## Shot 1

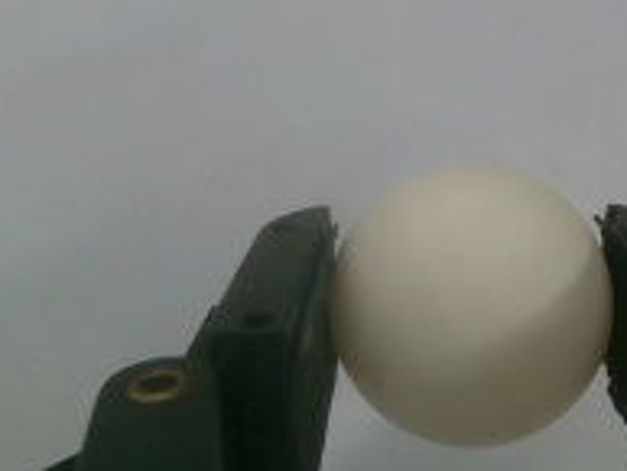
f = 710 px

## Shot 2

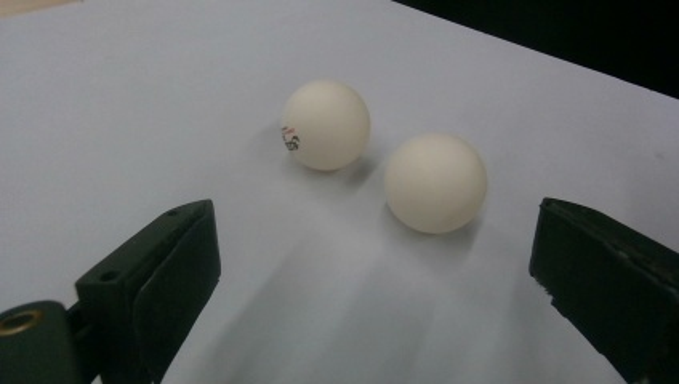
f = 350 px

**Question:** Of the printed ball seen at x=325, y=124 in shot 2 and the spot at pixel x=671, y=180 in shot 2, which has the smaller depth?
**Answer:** the printed ball seen at x=325, y=124 in shot 2

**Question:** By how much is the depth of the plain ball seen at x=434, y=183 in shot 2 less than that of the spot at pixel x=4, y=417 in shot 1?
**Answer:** 5.0cm

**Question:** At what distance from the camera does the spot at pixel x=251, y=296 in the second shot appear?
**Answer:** 12.2cm

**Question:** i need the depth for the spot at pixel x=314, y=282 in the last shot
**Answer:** 12.8cm

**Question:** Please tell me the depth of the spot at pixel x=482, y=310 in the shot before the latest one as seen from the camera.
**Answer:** 8.3cm

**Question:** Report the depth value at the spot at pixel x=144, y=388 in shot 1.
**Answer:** 7.2cm

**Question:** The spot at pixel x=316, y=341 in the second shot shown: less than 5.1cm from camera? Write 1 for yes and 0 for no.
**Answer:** 0

